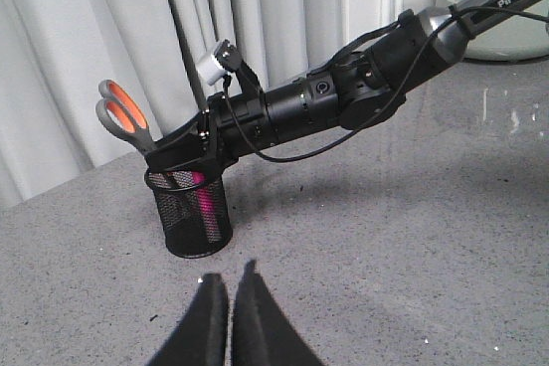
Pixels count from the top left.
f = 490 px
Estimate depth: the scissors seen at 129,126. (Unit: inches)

Somewhere near 19.5 inches.

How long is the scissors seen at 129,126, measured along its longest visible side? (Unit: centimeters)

Maybe 7.9 centimeters.

